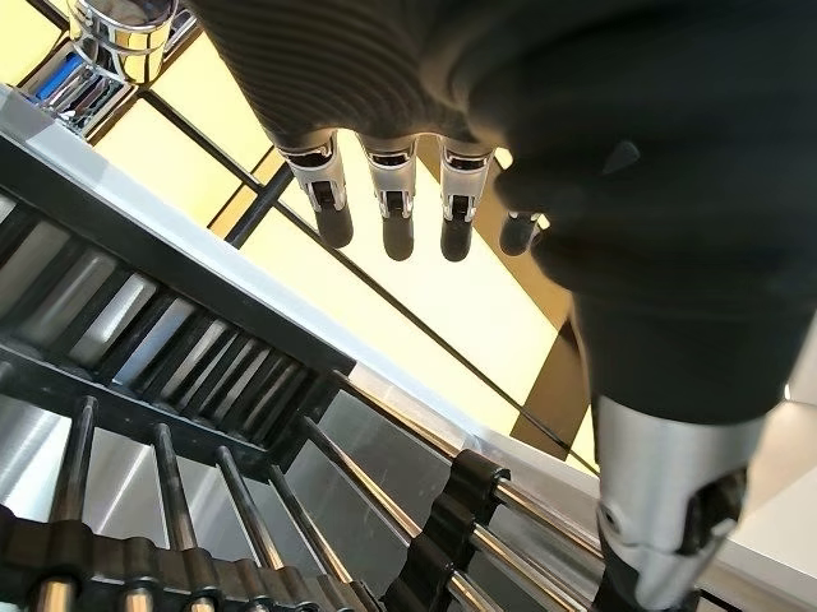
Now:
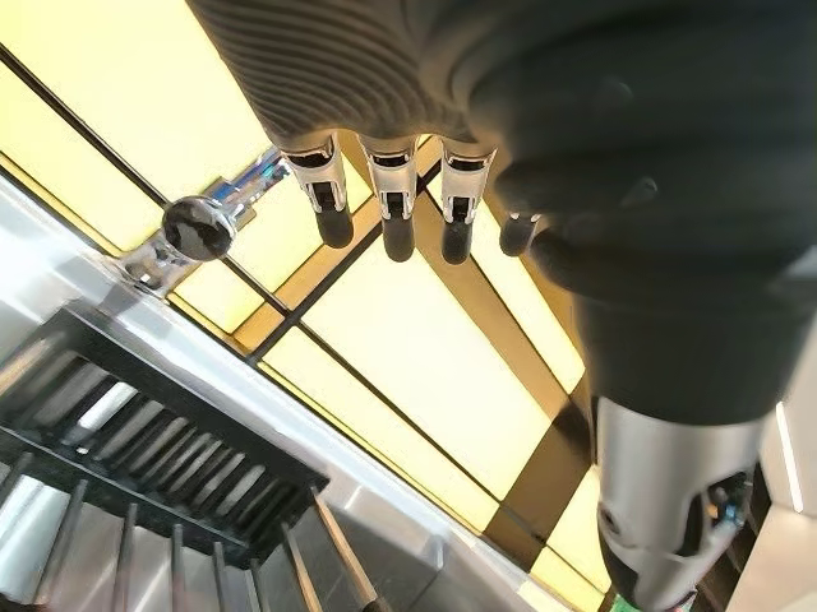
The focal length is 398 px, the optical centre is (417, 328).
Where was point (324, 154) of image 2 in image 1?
on the gripper
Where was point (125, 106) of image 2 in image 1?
out of view
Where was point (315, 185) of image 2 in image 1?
on the gripper
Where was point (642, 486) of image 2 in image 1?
on the gripper
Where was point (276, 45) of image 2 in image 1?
on the gripper
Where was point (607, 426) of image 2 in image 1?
on the gripper
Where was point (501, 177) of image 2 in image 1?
on the gripper
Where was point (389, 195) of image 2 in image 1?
on the gripper
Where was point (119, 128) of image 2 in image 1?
out of view
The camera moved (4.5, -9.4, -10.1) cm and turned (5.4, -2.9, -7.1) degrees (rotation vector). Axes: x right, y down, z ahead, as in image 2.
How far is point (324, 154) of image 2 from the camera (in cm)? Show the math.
Match in image 1: it moves with the camera, so can't triangulate
Depth ≈ 12.0 cm
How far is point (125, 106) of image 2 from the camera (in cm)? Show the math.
Match in image 1: out of view, so can't triangulate
Depth ≈ 62.1 cm
